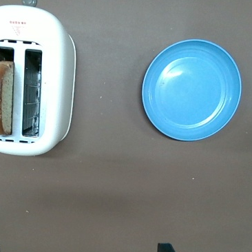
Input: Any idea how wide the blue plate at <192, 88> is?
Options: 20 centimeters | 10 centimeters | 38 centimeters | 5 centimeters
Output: 20 centimeters
